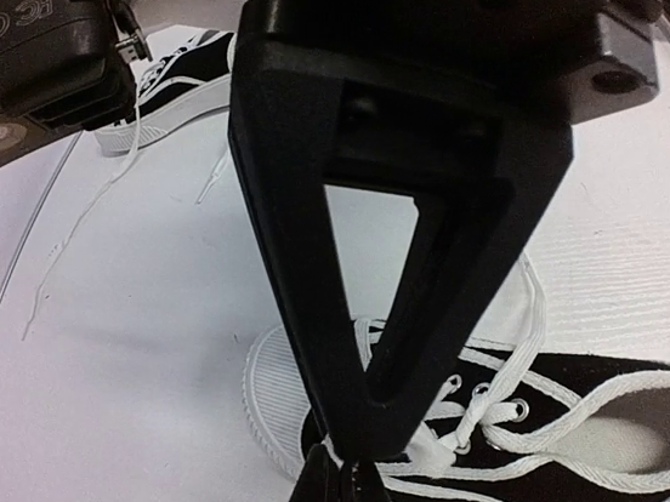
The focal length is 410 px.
The distance from the camera to the point at x=205, y=329 comes out to 27cm.
The distance from the camera to the point at x=446, y=425 comes out to 14cm.
The distance from the camera to the point at x=103, y=281 comes out to 32cm.
The distance from the camera to the point at x=401, y=183 comes out to 9cm.
